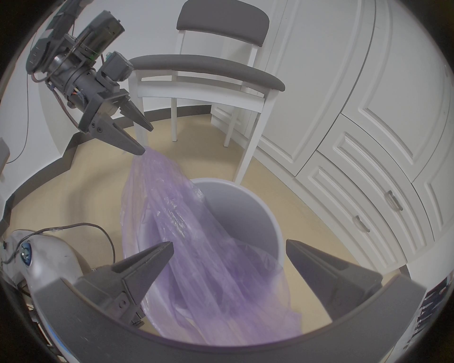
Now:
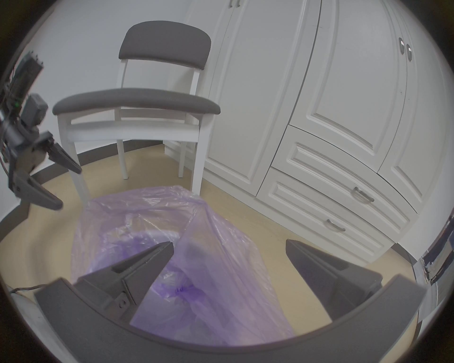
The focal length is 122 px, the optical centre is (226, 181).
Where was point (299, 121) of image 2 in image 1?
[350, 112]
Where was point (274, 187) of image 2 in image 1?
[315, 171]
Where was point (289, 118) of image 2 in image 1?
[342, 107]
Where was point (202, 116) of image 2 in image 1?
[269, 90]
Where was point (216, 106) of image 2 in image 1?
[281, 84]
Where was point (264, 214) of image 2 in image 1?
[299, 196]
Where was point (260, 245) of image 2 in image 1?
[290, 222]
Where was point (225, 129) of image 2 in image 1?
[277, 106]
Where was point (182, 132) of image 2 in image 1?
[249, 102]
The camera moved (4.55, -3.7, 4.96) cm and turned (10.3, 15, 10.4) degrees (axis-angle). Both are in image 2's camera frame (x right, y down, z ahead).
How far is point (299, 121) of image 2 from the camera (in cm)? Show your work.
In image 1: (350, 112)
Lens distortion: too large to triangulate
Estimated depth: about 37.9 cm
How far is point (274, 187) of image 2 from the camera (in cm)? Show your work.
In image 1: (315, 171)
Lens distortion: too large to triangulate
Estimated depth: about 53.0 cm
